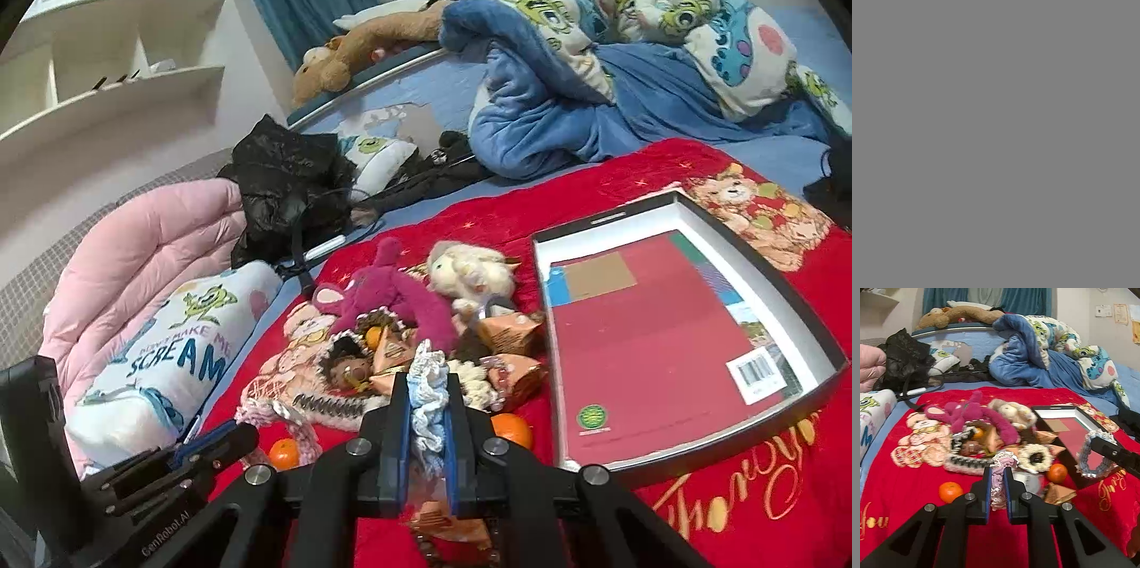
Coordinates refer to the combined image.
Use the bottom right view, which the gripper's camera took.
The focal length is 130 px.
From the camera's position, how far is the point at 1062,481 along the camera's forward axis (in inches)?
8.77

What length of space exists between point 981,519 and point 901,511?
189 mm

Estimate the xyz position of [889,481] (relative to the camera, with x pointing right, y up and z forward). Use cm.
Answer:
(-21.7, -10.1, 17.6)

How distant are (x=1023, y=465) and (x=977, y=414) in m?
0.191

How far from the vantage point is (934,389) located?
0.737 m

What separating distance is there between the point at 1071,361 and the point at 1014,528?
1.138 metres

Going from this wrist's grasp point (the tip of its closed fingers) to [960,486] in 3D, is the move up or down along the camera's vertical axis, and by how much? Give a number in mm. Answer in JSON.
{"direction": "down", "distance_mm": 50}

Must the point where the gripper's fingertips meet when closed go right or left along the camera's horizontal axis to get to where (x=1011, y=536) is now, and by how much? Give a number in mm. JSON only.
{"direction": "right", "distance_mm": 20}

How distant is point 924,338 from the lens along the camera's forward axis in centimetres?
90.5

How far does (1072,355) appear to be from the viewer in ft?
2.937

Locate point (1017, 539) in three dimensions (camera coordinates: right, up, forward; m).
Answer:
(0.026, -0.152, 0.134)

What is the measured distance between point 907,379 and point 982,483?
0.809m

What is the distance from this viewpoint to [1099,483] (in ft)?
0.696

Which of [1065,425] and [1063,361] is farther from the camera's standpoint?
[1063,361]

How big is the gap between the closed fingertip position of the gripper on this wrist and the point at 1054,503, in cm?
11.0

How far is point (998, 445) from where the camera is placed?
0.283 metres

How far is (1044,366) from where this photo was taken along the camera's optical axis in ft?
2.721

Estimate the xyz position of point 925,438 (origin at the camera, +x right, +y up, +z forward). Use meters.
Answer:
(-0.194, -0.026, 0.306)

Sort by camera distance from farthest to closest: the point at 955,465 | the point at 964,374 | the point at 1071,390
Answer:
the point at 964,374
the point at 1071,390
the point at 955,465

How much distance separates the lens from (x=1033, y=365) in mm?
843

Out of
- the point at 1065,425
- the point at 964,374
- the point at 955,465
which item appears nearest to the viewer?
the point at 955,465

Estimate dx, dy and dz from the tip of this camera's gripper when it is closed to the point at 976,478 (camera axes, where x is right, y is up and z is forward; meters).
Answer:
(-0.039, -0.048, 0.094)

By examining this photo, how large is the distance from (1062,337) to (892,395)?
135.6 cm

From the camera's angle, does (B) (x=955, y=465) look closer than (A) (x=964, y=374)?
Yes

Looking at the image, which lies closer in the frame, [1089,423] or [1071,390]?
[1089,423]

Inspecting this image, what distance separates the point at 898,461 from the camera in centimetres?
22.2

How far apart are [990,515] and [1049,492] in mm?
99
